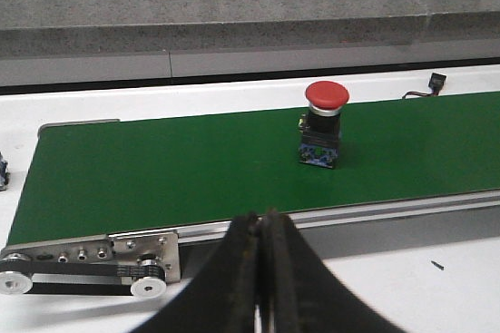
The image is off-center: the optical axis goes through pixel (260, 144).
Tell me where the green conveyor is, measured from the fingertips: x, y, z in cm, camera axes x right, y down, z forward.
[-14.1, -0.2, 28.6]

Using the camera axes x right, y down, z forward, what are the x, y, z coordinates of the red button in cm?
[5.9, -4.3, 39.5]

